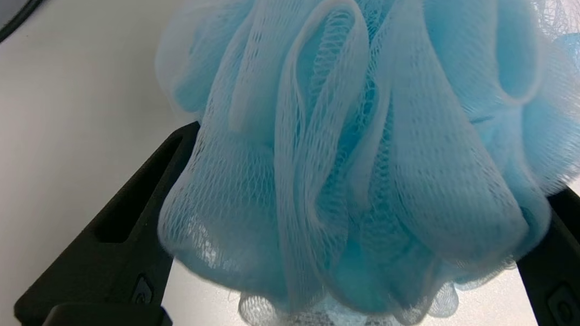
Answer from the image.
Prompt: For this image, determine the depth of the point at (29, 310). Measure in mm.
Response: 66

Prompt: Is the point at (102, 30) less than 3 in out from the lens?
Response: Nope.

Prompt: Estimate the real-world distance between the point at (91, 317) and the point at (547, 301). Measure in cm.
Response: 9.9

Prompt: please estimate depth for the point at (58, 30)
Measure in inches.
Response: 6.4

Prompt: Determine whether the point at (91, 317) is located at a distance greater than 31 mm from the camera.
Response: Yep.

